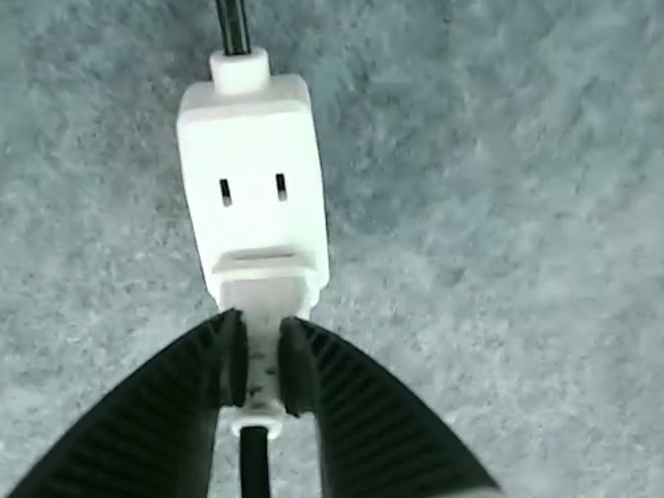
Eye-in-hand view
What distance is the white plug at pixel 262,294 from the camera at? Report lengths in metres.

About 0.128 m from the camera.

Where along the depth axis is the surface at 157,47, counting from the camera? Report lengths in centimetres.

The surface at 157,47 sits about 13.5 cm away.

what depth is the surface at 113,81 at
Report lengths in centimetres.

Close to 13.6 cm.

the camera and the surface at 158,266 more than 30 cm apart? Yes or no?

no

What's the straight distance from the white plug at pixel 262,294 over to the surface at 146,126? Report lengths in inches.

2.0 in or so.

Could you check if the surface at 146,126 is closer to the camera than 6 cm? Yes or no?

no

